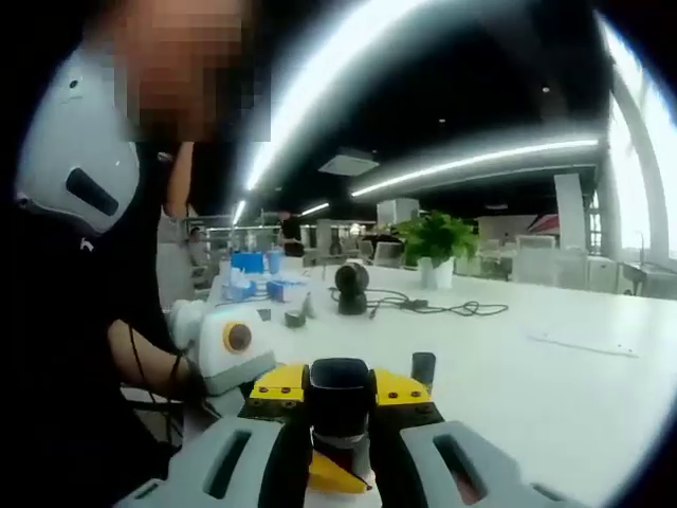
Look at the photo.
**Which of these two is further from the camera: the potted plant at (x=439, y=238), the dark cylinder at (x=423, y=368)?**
potted plant

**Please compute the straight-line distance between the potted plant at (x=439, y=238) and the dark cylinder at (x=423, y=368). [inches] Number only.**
26.1

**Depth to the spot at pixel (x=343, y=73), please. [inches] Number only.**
65.6

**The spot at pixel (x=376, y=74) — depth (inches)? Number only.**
65.9

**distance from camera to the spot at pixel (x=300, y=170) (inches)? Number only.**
164.8

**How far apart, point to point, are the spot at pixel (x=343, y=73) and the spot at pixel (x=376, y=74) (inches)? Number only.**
13.1

